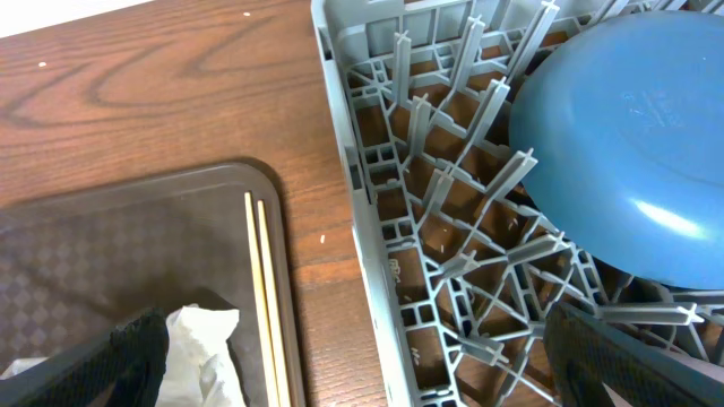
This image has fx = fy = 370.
Prompt: lateral offset of the blue plate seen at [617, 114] from the end effector's fingertips. Reply in plain English.
Response: Laterally, the blue plate lies away from the gripper tips by 6.1 inches right.

Prompt: In the camera's picture, would you move the gripper up or down to point at the blue plate? Reply in plain English.
Response: For the jaws to point directly at the blue plate, the camera frame direction is up.

Prompt: How far does the hand have to reach forward to get level with the blue plate? Reply in plain English.
Response: Measured along the approach axis, the fingertips are short of the blue plate by 5.9 inches.

